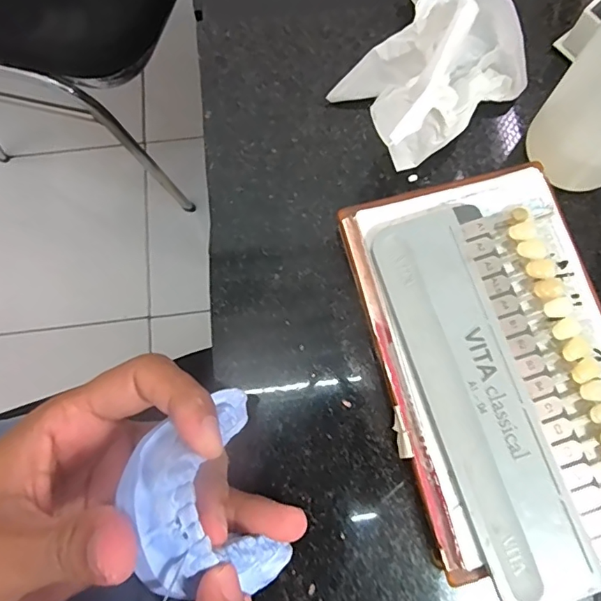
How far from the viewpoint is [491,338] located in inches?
7.31

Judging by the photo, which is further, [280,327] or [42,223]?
[42,223]

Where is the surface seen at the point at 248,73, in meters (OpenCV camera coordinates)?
(-0.026, -0.117, 0.251)

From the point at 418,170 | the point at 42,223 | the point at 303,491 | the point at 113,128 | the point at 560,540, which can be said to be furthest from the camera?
the point at 42,223

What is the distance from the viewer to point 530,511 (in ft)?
0.563

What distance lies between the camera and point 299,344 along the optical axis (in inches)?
8.57

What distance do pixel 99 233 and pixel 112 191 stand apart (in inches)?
4.31

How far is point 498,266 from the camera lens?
0.195m

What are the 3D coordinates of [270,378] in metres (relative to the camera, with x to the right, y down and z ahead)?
(-0.013, 0.034, 0.214)

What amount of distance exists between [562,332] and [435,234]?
0.204 feet

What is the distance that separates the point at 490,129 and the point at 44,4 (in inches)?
26.39

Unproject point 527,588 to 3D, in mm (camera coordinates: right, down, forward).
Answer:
(79, 100, 166)

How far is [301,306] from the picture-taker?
8.76 inches

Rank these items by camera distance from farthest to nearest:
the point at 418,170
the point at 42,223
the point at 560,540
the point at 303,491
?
the point at 42,223, the point at 418,170, the point at 303,491, the point at 560,540

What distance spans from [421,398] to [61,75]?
724 millimetres

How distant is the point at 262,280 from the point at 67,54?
591 mm

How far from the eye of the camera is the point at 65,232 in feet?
3.975

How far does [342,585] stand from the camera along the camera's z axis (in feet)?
0.635

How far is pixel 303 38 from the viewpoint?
0.835 feet

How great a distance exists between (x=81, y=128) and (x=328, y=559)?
117.3cm

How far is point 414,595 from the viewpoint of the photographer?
7.53 inches

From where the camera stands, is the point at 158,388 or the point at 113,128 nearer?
the point at 158,388

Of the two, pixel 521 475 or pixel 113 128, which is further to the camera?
pixel 113 128
